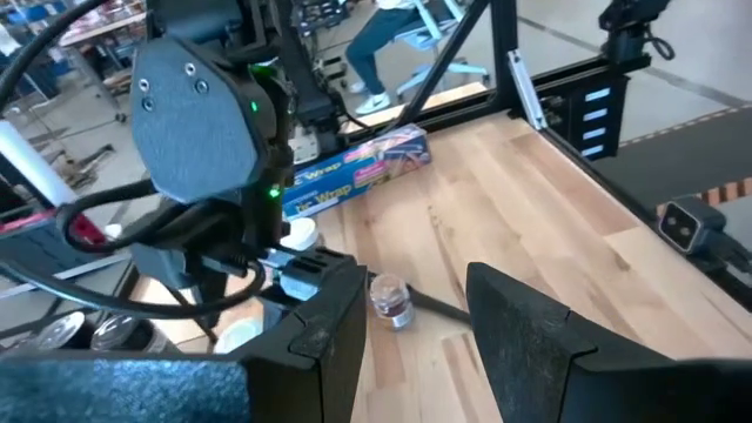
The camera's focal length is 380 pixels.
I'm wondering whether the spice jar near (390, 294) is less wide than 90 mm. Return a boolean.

true

